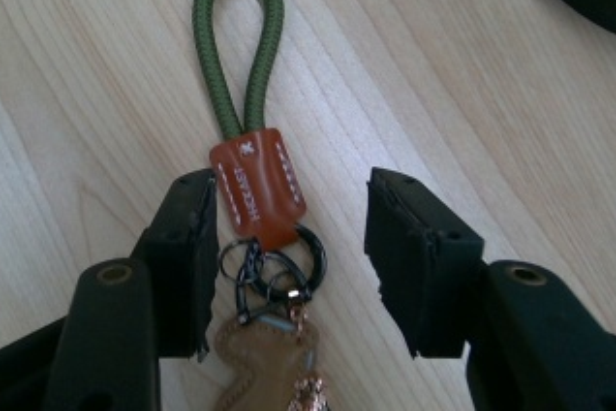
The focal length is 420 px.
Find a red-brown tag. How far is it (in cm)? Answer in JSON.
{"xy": [250, 161], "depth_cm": 13.9}
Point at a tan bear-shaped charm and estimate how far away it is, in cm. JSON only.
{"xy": [268, 349], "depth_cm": 14.1}
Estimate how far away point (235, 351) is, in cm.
14.3
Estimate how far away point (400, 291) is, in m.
0.082
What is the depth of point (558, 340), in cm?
5.4
